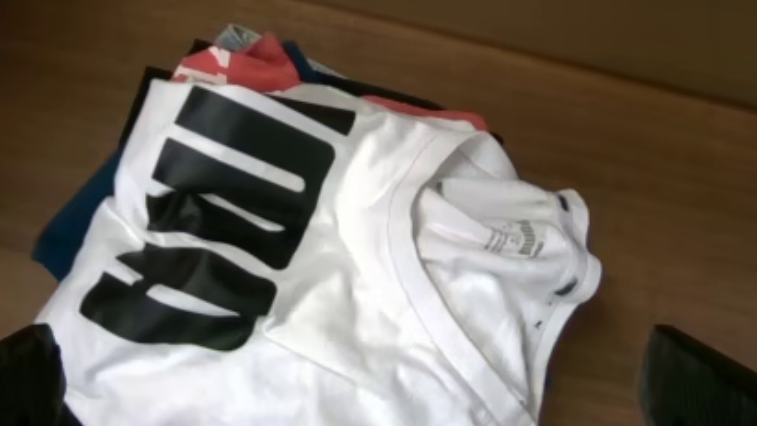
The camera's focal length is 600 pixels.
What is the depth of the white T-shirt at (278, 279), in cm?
30.0
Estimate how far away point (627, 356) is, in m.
0.407
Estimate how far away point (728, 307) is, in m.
0.420
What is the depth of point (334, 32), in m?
0.520
